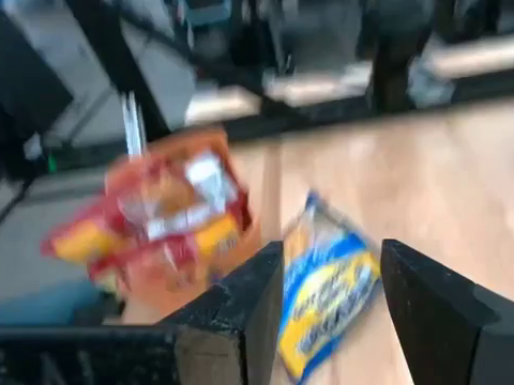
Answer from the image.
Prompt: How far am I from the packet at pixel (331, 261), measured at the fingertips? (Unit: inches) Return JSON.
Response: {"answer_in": 8}

